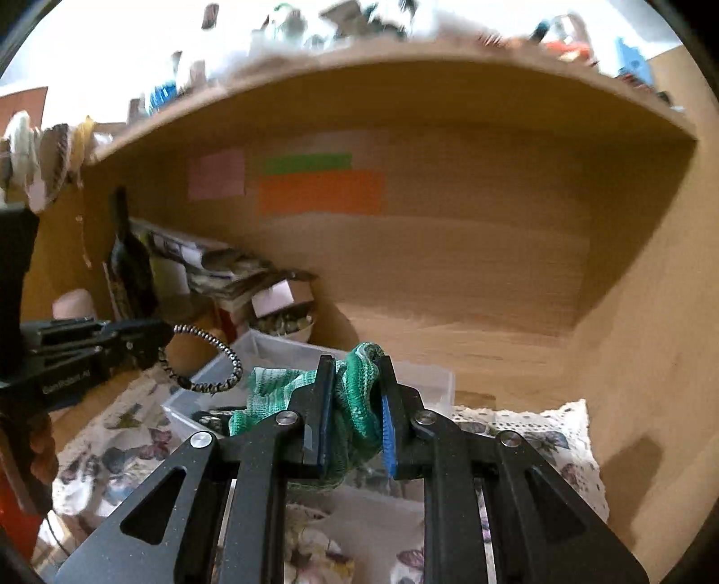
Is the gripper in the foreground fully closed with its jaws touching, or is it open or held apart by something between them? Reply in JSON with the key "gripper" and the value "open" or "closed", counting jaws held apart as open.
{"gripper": "open"}
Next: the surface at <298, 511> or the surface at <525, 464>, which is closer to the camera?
The surface at <525, 464>.
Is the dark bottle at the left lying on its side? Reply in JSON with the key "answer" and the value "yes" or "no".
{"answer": "no"}
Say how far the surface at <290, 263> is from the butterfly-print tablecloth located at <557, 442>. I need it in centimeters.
47.4 cm.
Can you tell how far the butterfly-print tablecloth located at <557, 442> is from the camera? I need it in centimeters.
22.6 cm.
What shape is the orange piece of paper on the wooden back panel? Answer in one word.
Rectangle
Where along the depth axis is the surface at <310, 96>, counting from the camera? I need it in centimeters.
19.8 cm.
